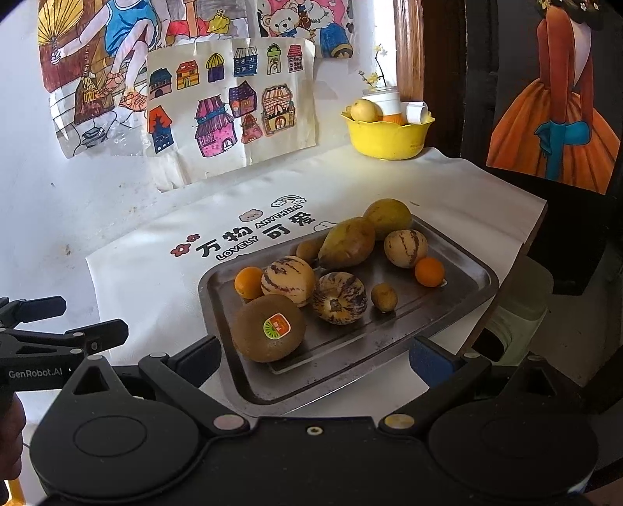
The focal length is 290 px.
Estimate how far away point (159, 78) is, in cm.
34.4
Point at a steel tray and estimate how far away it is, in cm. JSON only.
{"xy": [334, 355], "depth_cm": 25.2}
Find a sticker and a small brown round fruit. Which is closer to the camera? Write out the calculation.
Sticker: at (275, 327), depth ≈ 22.6 cm
Small brown round fruit: at (384, 296), depth ≈ 27.1 cm
Compare the depths: 22.6 < 27.1
Closer: sticker
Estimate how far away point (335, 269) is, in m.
0.33
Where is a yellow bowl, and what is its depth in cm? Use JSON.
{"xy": [379, 139], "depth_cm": 54.7}
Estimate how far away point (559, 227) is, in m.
0.84
